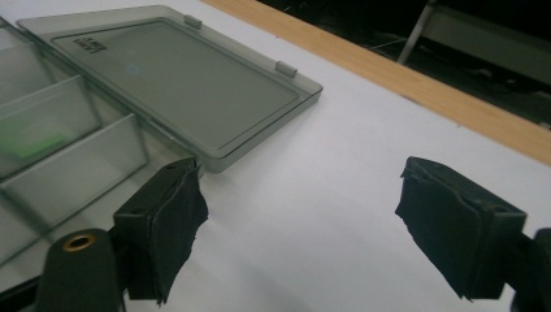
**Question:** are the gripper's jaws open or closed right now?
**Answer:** they're open

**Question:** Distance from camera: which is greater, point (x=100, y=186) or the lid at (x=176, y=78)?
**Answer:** the lid at (x=176, y=78)

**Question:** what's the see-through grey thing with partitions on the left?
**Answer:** a plastic compartment box

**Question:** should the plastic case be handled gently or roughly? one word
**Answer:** gently

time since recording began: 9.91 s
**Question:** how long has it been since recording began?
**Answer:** it's been 9.91 s since recording began.

